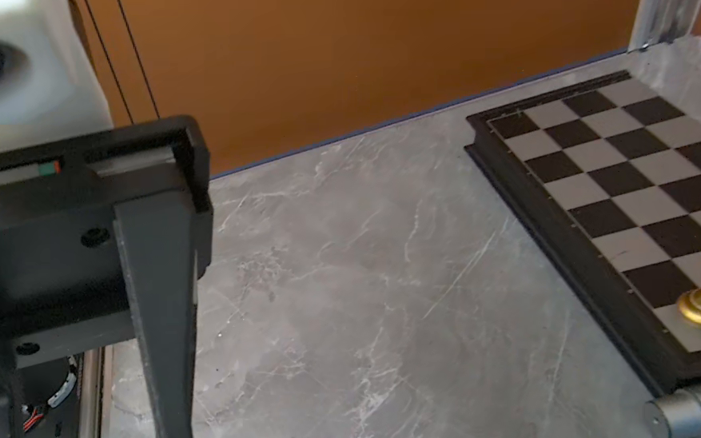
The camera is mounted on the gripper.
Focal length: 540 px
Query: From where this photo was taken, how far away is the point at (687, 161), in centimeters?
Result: The point at (687, 161) appears at a camera distance of 56.4 cm.
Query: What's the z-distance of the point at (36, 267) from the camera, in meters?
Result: The camera is separated from the point at (36, 267) by 0.130 m.
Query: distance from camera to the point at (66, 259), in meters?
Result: From where the picture was taken, the point at (66, 259) is about 0.134 m away.
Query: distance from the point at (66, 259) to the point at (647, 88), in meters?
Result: As the crow flies, the point at (66, 259) to the point at (647, 88) is 0.629 m.
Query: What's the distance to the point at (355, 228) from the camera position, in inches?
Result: In this image, the depth of the point at (355, 228) is roughly 23.4 in.
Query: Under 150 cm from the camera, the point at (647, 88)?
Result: yes
